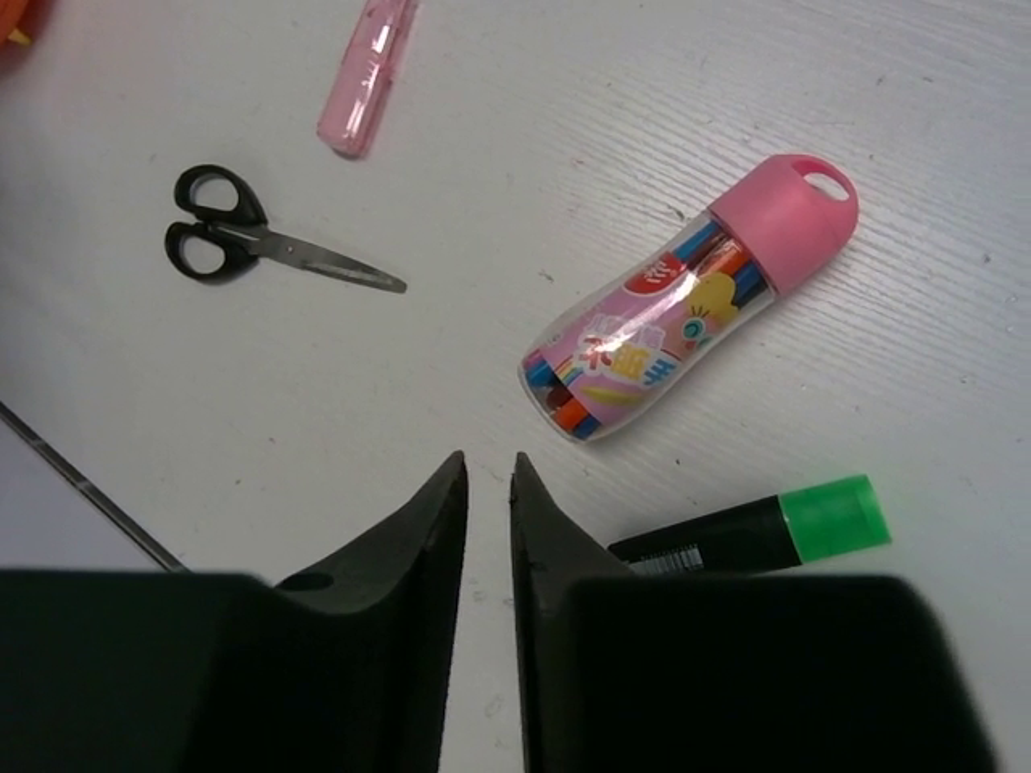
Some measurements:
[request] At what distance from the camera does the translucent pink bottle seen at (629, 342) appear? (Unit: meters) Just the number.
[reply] 0.228
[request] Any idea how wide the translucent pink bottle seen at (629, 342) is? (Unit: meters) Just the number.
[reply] 0.039
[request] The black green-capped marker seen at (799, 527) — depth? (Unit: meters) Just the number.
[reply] 0.234
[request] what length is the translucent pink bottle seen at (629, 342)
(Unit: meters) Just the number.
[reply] 0.135
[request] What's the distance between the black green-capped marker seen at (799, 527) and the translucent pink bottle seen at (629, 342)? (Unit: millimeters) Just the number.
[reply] 94
